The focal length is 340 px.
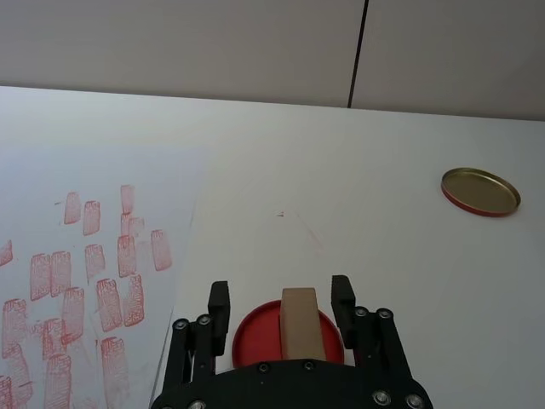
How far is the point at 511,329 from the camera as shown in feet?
0.77

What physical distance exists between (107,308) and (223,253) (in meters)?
0.09

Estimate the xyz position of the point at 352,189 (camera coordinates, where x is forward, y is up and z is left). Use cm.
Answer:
(33.5, 1.5, -7.9)

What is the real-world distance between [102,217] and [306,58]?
317 millimetres

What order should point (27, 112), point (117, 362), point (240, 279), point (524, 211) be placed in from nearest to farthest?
point (117, 362)
point (240, 279)
point (524, 211)
point (27, 112)

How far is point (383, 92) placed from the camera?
0.46 meters

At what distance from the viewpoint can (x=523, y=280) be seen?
0.876 feet

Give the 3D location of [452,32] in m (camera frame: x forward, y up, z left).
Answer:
(0.408, 0.212, -0.220)

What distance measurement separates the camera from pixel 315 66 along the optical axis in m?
0.44

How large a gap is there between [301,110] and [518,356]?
0.35 metres

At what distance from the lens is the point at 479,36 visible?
40.8 centimetres

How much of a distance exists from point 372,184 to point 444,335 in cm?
15.8

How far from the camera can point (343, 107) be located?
0.47 metres

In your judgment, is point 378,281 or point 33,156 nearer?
point 378,281

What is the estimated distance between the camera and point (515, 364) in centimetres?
21.8

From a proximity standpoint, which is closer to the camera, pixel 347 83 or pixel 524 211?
pixel 524 211

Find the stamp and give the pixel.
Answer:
[298,322]

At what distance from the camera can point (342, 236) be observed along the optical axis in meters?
0.29
